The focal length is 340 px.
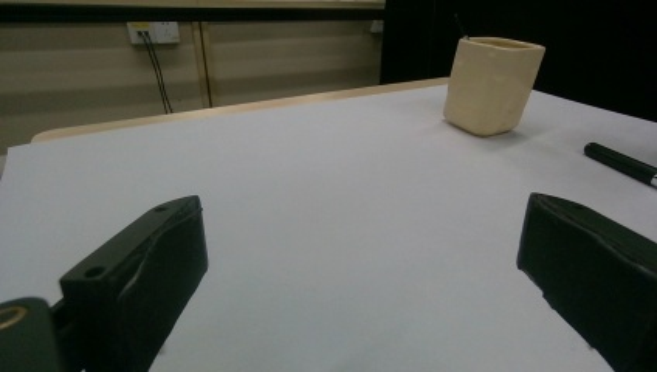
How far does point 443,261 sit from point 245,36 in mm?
1460

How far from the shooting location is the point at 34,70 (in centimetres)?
110.1

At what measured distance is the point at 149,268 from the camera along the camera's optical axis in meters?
0.07

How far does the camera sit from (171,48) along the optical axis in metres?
1.30

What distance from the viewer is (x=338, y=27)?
5.431 feet

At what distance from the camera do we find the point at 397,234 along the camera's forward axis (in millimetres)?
259

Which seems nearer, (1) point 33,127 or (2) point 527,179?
(2) point 527,179

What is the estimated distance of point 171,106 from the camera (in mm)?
1401

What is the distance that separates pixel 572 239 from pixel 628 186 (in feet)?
1.21

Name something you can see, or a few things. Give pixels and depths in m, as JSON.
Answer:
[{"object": "brush handle", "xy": [619, 163], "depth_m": 0.367}, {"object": "cup", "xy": [493, 86], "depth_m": 0.395}]

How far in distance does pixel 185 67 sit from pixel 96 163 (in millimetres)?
1193

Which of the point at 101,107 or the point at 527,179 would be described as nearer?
the point at 527,179

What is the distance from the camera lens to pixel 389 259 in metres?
0.23

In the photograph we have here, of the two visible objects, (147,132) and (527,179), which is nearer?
(527,179)

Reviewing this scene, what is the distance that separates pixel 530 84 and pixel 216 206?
0.40m

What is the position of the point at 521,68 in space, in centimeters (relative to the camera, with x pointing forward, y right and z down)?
(39.0, 22.4, -13.7)

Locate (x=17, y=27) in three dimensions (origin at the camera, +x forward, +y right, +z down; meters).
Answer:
(1.036, -0.961, -0.492)

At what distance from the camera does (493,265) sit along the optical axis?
23.5 cm
